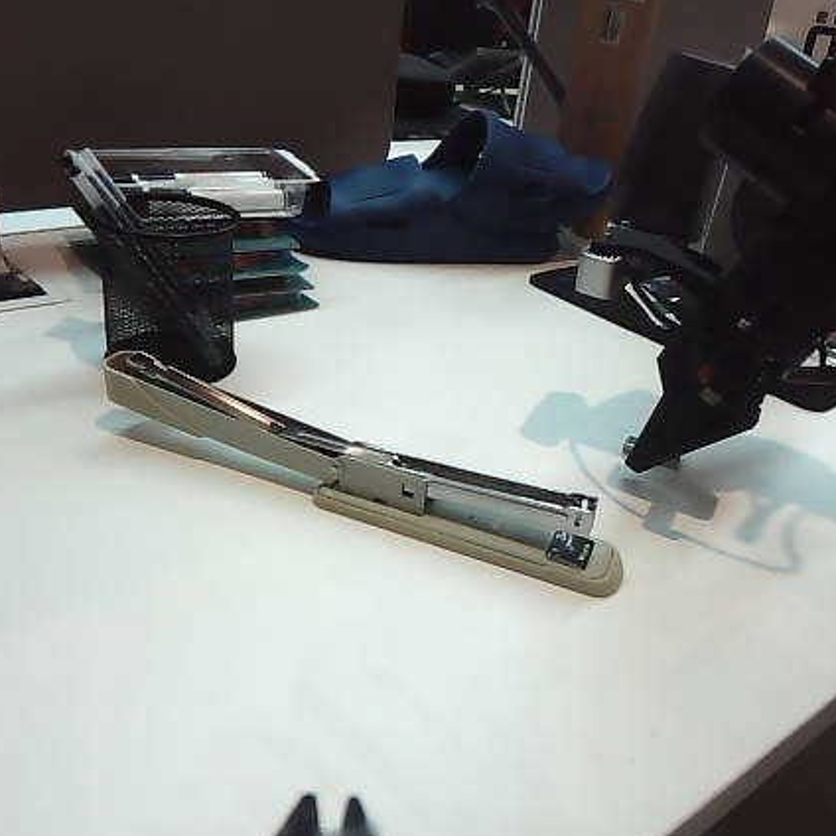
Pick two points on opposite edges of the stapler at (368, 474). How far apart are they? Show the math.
Real size ≈ 28.8 cm
Edges: (106, 389), (618, 555)
Size in pixels = √((618 - 106)² + (555 - 389)²) = 538 px
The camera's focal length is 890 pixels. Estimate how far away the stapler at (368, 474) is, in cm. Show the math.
Distance = focal length · real size / size in pixels = 890 · 28.8 / 538 = 47.6 cm
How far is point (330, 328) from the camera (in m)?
0.668
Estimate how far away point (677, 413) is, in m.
0.492
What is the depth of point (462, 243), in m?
0.813
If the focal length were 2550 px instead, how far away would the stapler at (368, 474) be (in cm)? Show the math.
Distance = focal length · real size / size in pixels = 2550 · 28.8 / 538 = 136.5 cm
